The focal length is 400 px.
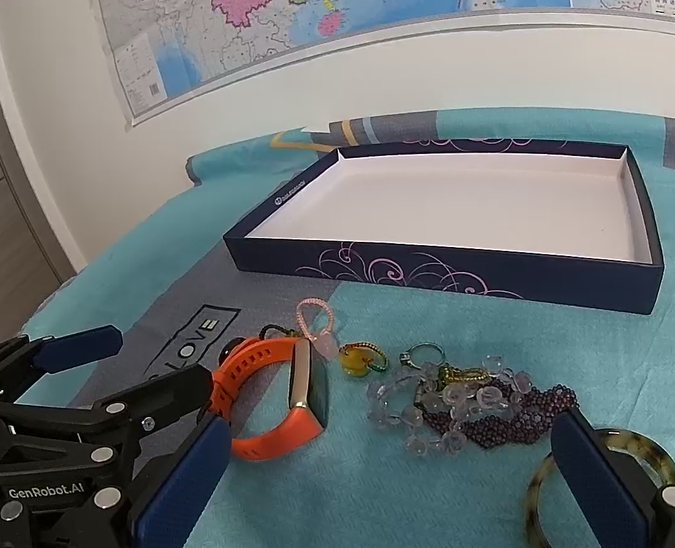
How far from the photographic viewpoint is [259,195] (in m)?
0.47

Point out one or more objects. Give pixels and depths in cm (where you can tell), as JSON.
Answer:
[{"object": "mottled bangle", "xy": [537, 533]}, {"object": "empty box", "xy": [449, 273], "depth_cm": 21.0}, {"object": "orange watch", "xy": [282, 409]}]

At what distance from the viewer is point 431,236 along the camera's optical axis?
0.27 meters

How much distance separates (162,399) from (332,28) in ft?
1.49

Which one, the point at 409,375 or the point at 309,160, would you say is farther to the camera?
the point at 309,160

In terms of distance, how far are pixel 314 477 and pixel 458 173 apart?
291 millimetres

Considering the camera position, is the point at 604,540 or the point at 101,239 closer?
the point at 604,540

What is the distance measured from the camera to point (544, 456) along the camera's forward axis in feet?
0.40

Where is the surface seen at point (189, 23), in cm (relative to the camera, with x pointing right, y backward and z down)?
(-24.6, -49.9, -39.6)

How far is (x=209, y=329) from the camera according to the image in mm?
261

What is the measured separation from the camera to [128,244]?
471mm

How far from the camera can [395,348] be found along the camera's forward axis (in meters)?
0.20

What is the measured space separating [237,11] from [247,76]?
0.10 meters

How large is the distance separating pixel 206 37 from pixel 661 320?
642mm

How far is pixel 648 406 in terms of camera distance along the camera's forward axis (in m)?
0.12

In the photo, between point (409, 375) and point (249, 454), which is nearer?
point (249, 454)

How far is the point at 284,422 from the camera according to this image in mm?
153

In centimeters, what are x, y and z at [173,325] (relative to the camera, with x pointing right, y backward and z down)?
(-12.5, -27.7, 3.7)
